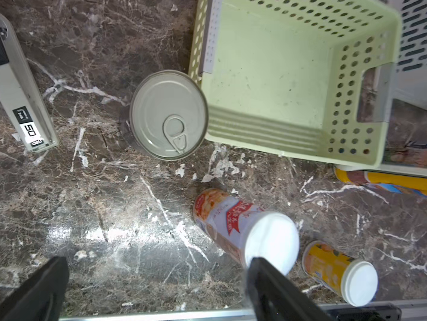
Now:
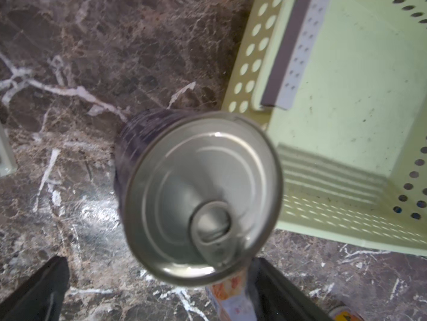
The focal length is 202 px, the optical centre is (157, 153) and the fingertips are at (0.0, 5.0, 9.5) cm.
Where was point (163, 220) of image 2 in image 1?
[149, 125]
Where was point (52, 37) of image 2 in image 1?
[76, 59]
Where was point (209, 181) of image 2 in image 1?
[169, 105]
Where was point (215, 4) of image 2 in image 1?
[171, 29]
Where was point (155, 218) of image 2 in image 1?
[145, 124]
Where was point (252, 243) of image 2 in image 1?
[197, 139]
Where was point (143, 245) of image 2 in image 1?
[140, 136]
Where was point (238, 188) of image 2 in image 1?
[184, 109]
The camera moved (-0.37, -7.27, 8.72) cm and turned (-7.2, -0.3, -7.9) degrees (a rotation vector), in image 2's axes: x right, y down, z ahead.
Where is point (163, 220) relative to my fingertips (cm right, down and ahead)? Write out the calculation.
Same point in image 1: (149, 125)
Lens distortion: small
With the camera's turn undone = (149, 125) rotated by (7.2, 0.3, 7.9) degrees = (156, 98)
Disparity in y = 98 - 220 = -122 px
Pixels from centre = 98 - 153 = -55 px
Depth = (focal length * move down - pixels from centre * move ahead) / disparity = (202 * (-7.27) - (-55) * 8.72) / (-122) = (-1468.54 - (-479.6)) / (-122) = -988.94 / (-122) = 8.1 cm
Right of the camera ≈ 0.2 cm
Down from the camera ≈ 2.5 cm
From the fingertips = (right, down, depth) - fingertips = (0.2, 2.5, 8.1) - (0.0, 5.0, 9.5) = (0.2, -2.5, -1.4) cm
Would the fingertips close on that exact spot? no
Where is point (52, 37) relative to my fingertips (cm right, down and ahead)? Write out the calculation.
Same point in image 1: (76, 59)
Lens distortion: small
With the camera's turn undone = (76, 59) rotated by (7.2, 0.3, 7.9) degrees = (88, 15)
Disparity in x = 88 - 52 = 36 px
Pixels from centre = 88 - 157 = -69 px
Depth = (focal length * move right - pixels from centre * move ahead) / disparity = (202 * (-0.37) - (-69) * 8.72) / 36 = (-74.74 - (-601.68)) / 36 = 526.94 / 36 = 14.6 cm
Right of the camera ≈ -7.6 cm
Down from the camera ≈ -7.8 cm
From the fingertips = (right, down, depth) - fingertips = (-7.6, -7.8, 14.6) - (0.0, 5.0, 9.5) = (-7.6, -12.8, 5.1) cm
Would the fingertips close on that exact spot? no
